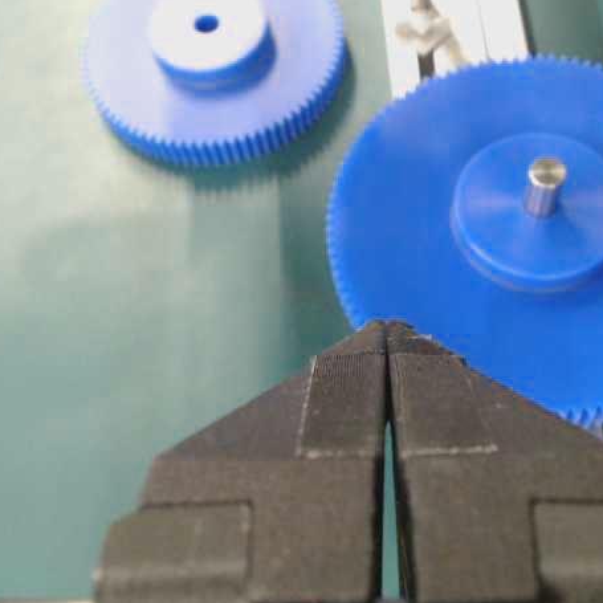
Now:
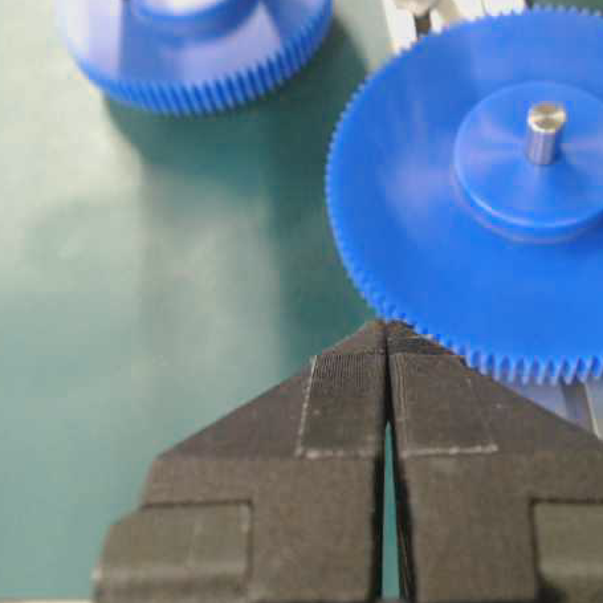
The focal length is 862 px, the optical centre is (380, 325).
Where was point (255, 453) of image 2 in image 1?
on the gripper
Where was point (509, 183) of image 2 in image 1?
[507, 233]
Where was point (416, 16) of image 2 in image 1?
[420, 55]
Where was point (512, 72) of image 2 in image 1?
[513, 121]
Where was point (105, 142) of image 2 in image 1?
[105, 165]
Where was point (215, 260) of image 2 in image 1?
[211, 289]
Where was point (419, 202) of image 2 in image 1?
[418, 246]
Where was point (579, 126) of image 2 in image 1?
[579, 181]
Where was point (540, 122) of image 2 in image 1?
[540, 176]
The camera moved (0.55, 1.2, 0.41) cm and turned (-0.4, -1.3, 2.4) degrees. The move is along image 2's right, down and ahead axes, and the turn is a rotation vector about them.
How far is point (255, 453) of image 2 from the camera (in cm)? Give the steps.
Match in image 1: it moves with the camera, so can't triangulate
Depth: about 9.4 cm
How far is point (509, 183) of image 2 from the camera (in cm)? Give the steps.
Match in image 1: (507, 233)
Lens distortion: small
Corrected for the turn = (507, 233) rotated by (0.4, 1.3, -2.4) degrees = (523, 221)
Shift in y = 221 - 183 = 38 px
Pixels from centre = 221 - 325 = -104 px
Depth = (focal length * move down - pixels from centre * move ahead) / shift = (862 * 1.2 - (-104) * 0.41) / 38 = (1034.4 - (-42.64)) / 38 = 1077.04 / 38 = 28.3 cm
